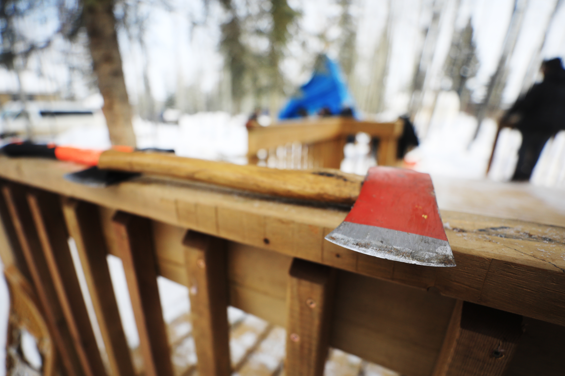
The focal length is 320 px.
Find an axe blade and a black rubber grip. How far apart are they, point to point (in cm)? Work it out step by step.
Axe blade: pixel (396, 219), depth ~ 40.4 cm
Black rubber grip: pixel (29, 150), depth ~ 79.8 cm
Difference in the image plane ~ 76.4 cm
Depth difference = 79.8 - 40.4 = 39.4 cm
Straight-line distance = sqrt(difference in the image plane**2 + depth difference**2) = sqrt(76.4**2 + 39.4**2) = 86.0 cm
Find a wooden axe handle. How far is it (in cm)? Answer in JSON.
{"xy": [241, 175], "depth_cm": 51.2}
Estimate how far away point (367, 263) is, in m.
0.420
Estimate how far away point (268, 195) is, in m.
0.515
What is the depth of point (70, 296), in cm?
100.0
